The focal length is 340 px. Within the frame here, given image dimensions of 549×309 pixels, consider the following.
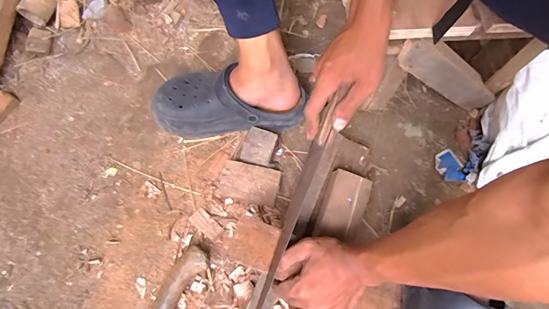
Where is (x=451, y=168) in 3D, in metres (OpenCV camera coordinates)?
(0.325, 0.025, 0.627)

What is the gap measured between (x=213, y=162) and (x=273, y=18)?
267mm

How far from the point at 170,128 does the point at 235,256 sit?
275 millimetres

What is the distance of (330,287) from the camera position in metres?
0.413

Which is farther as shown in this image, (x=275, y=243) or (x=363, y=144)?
(x=363, y=144)

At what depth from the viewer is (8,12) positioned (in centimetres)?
66.0

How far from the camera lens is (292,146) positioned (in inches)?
25.56

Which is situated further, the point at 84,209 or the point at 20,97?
the point at 20,97

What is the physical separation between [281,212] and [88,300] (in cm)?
33.7

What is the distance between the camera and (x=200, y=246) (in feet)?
1.852

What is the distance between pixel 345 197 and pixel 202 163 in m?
0.264

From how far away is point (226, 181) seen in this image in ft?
1.877

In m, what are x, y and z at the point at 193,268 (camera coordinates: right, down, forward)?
(-0.125, 0.175, 0.524)

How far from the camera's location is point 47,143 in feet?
2.020

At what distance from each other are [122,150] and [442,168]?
588 mm

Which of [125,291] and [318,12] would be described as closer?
[125,291]

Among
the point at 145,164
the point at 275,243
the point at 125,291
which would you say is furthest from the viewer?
the point at 145,164

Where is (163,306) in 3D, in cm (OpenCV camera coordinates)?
(-16.7, 23.0, 51.4)

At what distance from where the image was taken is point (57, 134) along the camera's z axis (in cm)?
62.2

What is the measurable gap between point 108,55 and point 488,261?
2.318 feet

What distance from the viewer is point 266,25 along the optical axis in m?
0.502

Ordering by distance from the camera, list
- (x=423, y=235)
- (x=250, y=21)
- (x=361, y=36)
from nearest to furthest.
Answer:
(x=423, y=235), (x=361, y=36), (x=250, y=21)

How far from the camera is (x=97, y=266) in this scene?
1.815 ft
